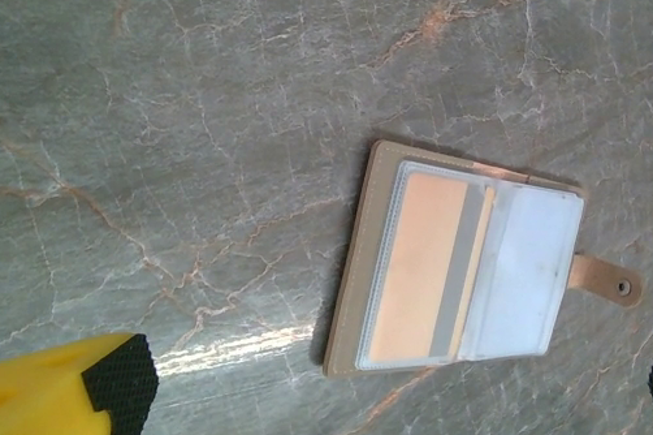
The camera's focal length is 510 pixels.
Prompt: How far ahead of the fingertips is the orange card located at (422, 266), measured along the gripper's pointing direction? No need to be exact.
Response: 12 centimetres

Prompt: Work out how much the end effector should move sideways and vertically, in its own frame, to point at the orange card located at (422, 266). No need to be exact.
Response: right: 1 centimetre; down: 7 centimetres

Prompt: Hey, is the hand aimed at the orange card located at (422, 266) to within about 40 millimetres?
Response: no

